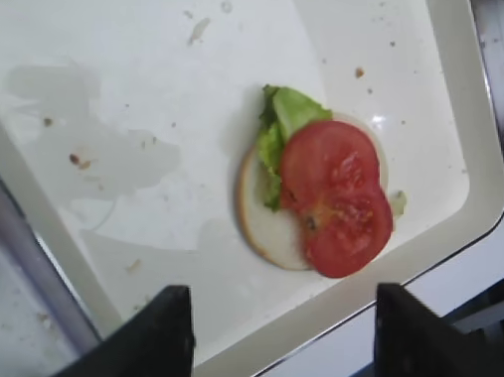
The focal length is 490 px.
How deep is the red tomato slice near (330, 166) relative to the fingertips, in the gripper's pointing direction?
13.6 centimetres from the fingertips.
lateral offset of the red tomato slice near (330, 166) from the gripper fingers?
Looks like 2.5 centimetres to the right.
